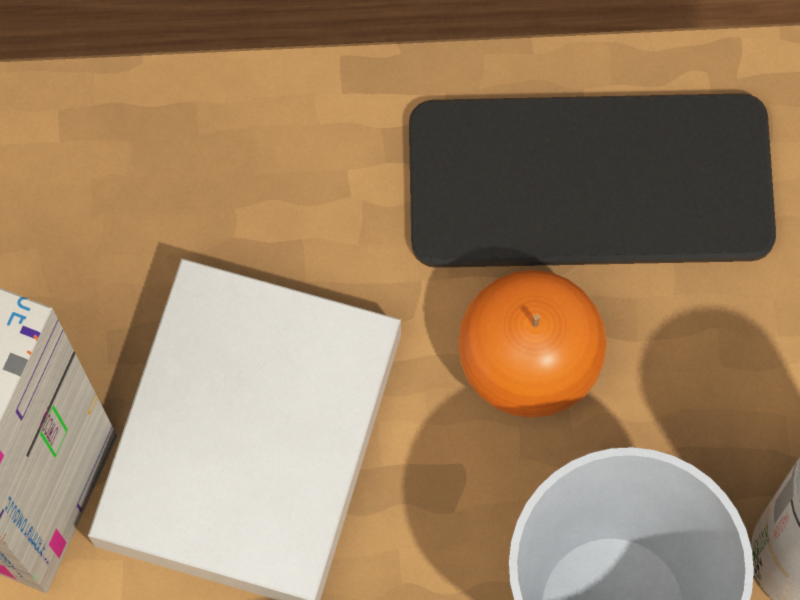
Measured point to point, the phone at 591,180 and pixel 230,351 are 172 mm apart.
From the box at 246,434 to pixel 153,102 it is 164 mm.
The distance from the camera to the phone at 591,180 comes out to 1016 mm.
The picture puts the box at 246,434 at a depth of 967 mm.
